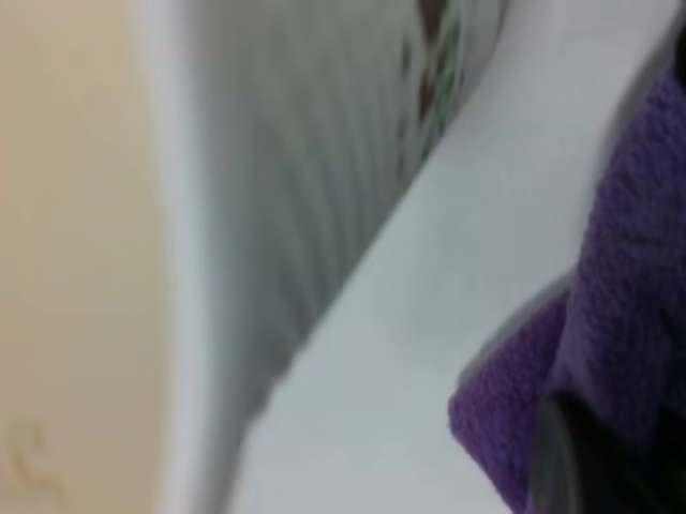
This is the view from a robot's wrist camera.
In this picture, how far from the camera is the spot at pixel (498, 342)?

15.7 centimetres

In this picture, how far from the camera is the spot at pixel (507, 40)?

13.1 centimetres

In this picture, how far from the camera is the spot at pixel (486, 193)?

14.4 centimetres

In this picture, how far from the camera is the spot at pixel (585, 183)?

13.5 centimetres

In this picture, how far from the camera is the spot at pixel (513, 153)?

13.9 centimetres

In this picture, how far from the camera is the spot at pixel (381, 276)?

16.3 centimetres

